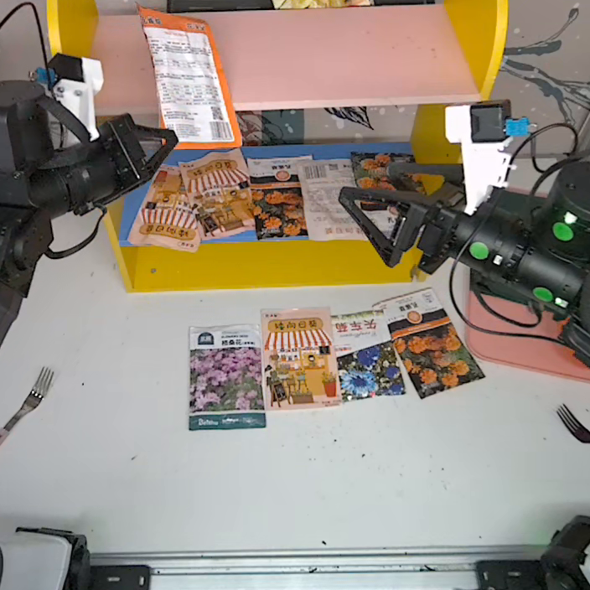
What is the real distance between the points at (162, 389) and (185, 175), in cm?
34.0
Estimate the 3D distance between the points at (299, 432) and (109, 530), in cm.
28.8
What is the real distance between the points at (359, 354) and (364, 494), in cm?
20.6
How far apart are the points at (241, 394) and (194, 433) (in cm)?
8.8
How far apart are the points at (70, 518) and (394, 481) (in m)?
0.444
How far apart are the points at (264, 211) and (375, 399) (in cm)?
32.9
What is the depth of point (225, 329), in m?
0.986
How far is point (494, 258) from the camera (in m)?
0.505
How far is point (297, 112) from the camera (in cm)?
121.6
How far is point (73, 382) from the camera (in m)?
0.936
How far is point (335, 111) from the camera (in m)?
1.215
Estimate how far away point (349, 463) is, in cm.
86.0
